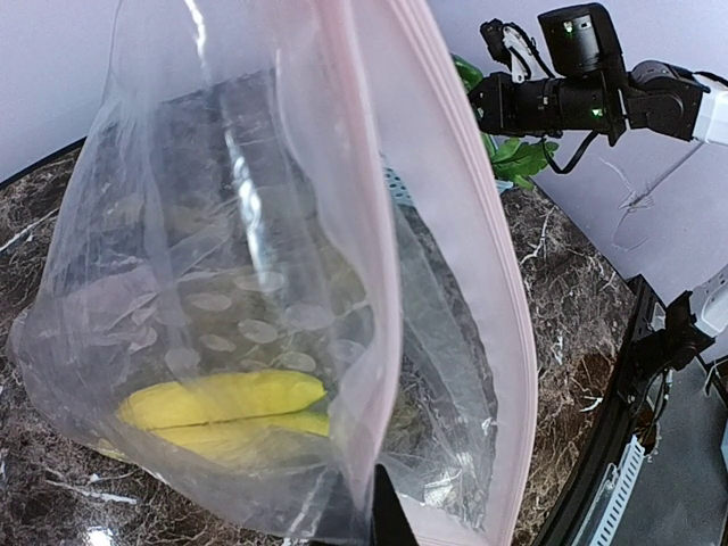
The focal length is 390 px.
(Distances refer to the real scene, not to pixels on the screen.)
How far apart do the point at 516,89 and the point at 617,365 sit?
426 millimetres

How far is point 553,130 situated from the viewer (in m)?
0.350

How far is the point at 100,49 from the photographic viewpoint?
34.0 cm

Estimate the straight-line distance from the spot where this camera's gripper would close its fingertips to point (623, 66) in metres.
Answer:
0.381

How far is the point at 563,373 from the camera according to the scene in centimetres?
45.0

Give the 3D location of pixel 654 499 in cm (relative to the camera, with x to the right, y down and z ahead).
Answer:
(44.9, 33.7, 39.2)

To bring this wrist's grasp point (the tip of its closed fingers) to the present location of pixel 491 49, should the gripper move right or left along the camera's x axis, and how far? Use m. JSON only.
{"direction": "right", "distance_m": 0.154}

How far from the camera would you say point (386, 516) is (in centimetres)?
6.7

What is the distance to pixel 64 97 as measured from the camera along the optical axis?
0.346 meters

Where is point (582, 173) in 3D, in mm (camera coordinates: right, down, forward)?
(431, -190, 632)

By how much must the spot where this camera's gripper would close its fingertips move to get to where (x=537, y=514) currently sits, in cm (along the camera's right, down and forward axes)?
(20.1, 21.2, 25.1)

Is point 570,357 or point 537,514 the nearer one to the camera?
point 537,514

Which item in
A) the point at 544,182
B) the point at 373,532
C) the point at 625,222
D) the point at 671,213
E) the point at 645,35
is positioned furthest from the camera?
the point at 544,182

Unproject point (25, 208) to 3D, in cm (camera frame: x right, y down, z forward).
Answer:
(-37.0, -7.4, 32.7)

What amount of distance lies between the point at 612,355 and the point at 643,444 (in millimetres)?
150

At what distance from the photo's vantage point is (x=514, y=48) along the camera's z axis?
1.193ft

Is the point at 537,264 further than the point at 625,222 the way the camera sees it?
No

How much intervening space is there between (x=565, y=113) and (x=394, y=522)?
0.386 meters

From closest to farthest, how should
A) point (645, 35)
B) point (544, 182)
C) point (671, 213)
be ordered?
1. point (645, 35)
2. point (671, 213)
3. point (544, 182)

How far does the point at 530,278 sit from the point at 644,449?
0.328m

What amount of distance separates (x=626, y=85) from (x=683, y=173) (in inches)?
15.35

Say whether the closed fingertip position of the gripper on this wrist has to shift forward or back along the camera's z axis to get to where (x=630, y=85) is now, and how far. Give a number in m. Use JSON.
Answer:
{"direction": "forward", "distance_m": 0.174}

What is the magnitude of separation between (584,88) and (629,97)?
46mm

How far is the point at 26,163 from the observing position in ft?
1.172

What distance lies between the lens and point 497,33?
363 millimetres

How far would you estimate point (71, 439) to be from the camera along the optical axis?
0.251 metres

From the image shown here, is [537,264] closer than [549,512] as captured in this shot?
No
